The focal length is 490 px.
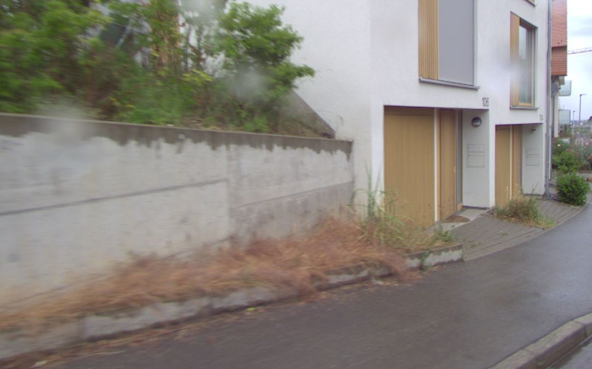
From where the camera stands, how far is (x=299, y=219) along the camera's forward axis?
6097mm

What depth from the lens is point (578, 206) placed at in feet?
46.0

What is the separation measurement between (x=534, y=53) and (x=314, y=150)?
11.1m

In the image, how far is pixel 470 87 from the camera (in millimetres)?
9870

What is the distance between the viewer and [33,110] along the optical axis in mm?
3882

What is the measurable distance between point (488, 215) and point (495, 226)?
42.8 inches

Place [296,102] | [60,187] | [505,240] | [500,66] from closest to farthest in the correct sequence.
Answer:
[60,187], [296,102], [505,240], [500,66]

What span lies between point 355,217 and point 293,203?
4.51 ft

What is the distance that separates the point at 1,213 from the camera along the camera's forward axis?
335 centimetres

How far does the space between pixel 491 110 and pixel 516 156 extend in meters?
3.80

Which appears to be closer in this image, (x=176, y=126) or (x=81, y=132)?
(x=81, y=132)

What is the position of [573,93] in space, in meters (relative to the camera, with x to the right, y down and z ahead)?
(27.57, -8.72, 47.35)

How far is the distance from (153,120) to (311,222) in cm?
249

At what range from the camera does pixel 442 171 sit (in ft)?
32.8

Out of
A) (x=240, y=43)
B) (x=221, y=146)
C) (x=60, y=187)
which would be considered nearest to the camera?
(x=60, y=187)

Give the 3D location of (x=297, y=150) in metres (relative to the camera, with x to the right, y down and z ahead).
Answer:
(0.03, -0.40, 6.01)

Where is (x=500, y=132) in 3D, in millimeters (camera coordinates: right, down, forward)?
(5258, -1285, 12343)

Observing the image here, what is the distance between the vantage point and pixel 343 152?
689 cm

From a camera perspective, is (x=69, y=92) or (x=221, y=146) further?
(x=221, y=146)

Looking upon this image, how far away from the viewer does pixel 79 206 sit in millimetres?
3790

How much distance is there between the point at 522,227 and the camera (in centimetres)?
974

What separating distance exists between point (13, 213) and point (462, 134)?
394 inches

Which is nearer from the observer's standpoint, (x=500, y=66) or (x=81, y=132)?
(x=81, y=132)
